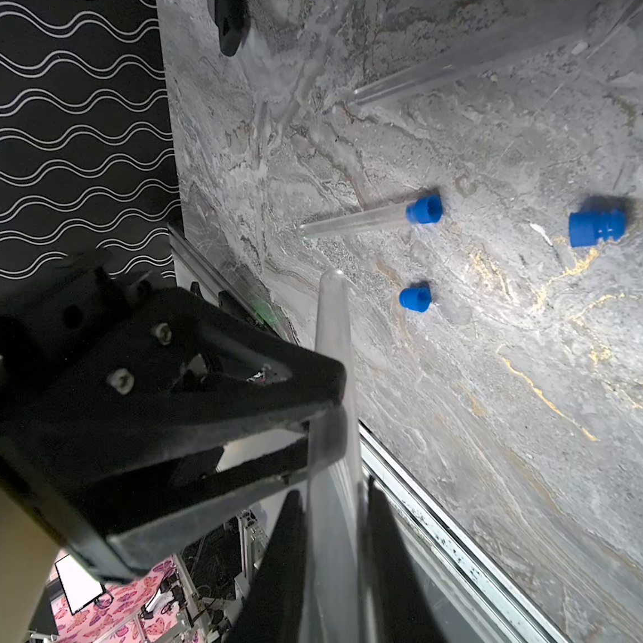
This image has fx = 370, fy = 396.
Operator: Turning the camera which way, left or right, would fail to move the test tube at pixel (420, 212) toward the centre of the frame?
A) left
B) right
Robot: A)
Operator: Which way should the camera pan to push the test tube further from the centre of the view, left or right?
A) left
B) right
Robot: A)
